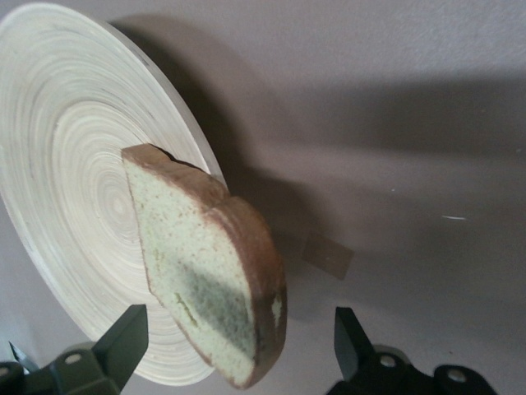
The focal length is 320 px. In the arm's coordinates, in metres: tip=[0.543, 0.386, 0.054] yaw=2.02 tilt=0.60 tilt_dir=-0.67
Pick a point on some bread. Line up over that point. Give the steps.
Bread: pixel (212, 261)
Spot straight below the gripper: (244, 314)
Gap right in the image ≈ -0.007 m
Gap up in the image ≈ 0.037 m
Image right, in the arm's axes = (cos(yaw), sin(yaw)) = (cos(2.02), sin(2.02)) = (-0.434, 0.901)
Image up, in the arm's axes = (-sin(yaw), cos(yaw)) = (-0.901, -0.434)
Move = gap right × image right + gap up × image up = -0.007 × (-0.434, 0.901) + 0.037 × (-0.901, -0.434) = (-0.030, -0.022) m
Goal = tip + move = (0.543, 0.386) + (-0.030, -0.022) = (0.513, 0.364) m
Length of the move = √((-0.030)² + (-0.022)²) = 0.037 m
Lined up before the move (within 0.02 m)? 0.037 ≥ 0.02, so no
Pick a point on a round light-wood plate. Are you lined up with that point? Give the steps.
Round light-wood plate: pixel (83, 95)
Spot straight below the gripper: (244, 314)
Gap right in the image ≈ -0.167 m
Gap up in the image ≈ 0.104 m
Image right, in the arm's axes = (cos(yaw), sin(yaw)) = (cos(2.02), sin(2.02)) = (-0.434, 0.901)
Image up, in the arm's axes = (-sin(yaw), cos(yaw)) = (-0.901, -0.434)
Move = gap right × image right + gap up × image up = -0.167 × (-0.434, 0.901) + 0.104 × (-0.901, -0.434) = (-0.021, -0.196) m
Goal = tip + move = (0.543, 0.386) + (-0.021, -0.196) = (0.522, 0.190) m
Length of the move = √((-0.021)² + (-0.196)²) = 0.197 m
Lined up (within 0.02 m)? 0.197 ≥ 0.02, so no
